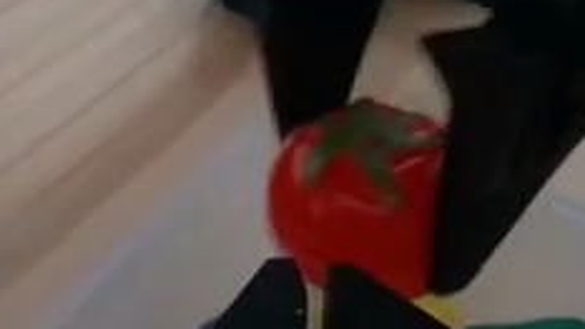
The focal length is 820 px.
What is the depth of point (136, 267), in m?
0.236
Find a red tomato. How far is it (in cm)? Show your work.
Position in the image: (352, 182)
Endpoints: (269, 184), (433, 205)
Span in pixels = √((433 − 269)² + (205 − 184)²) = 165 px
Actual span ≈ 4.3 cm
Depth = focal length × actual span ÷ span in pixels = 820 × 4.3 ÷ 165 = 21.4 cm
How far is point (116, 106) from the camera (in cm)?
39.7
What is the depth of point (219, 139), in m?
0.381
